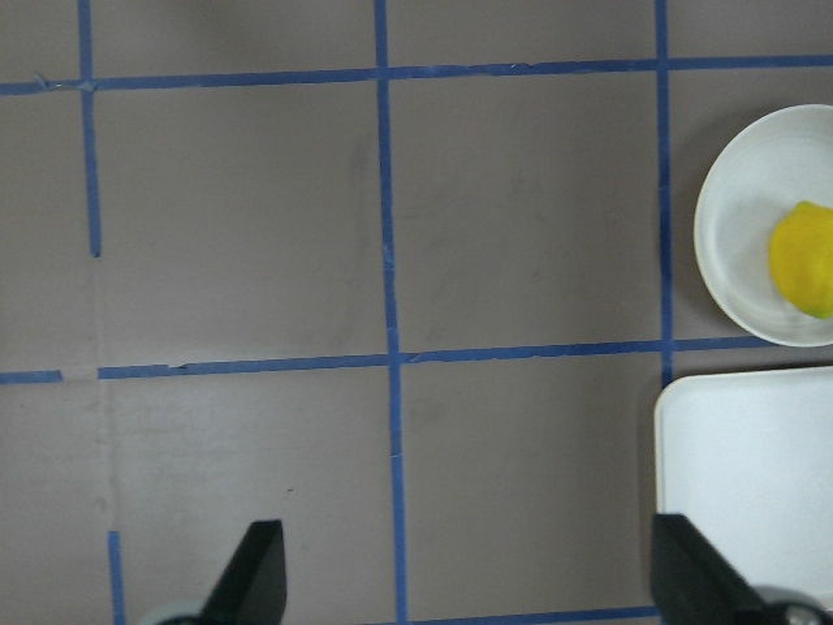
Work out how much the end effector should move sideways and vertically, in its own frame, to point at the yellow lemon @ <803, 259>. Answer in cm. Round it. To center the yellow lemon @ <803, 259> on the tool axis, the gripper moves 29 cm to the right and 6 cm up.
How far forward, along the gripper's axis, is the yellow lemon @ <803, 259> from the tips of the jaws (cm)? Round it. The along-axis distance from the fingertips to the yellow lemon @ <803, 259> works out to 32 cm.
